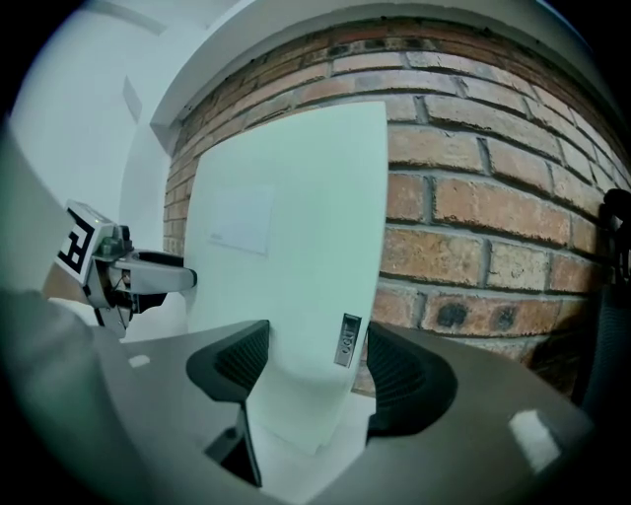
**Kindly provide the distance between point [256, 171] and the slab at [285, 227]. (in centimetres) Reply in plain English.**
Point [256, 171] and the slab at [285, 227] sit about 5 centimetres from each other.

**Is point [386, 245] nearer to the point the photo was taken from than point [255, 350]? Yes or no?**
No.

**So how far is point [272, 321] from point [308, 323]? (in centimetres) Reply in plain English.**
The 3D distance between point [272, 321] and point [308, 323] comes to 3 centimetres.

